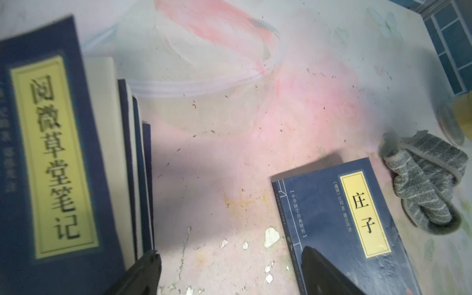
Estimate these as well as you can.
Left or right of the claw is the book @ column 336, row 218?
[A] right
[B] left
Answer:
[A] right
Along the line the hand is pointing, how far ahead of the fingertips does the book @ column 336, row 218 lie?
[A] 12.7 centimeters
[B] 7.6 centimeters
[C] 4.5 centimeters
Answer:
[B] 7.6 centimeters
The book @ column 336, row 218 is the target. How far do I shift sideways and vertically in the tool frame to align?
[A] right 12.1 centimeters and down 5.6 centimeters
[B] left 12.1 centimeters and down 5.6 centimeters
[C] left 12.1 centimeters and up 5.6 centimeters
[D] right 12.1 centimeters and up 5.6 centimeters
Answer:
[A] right 12.1 centimeters and down 5.6 centimeters
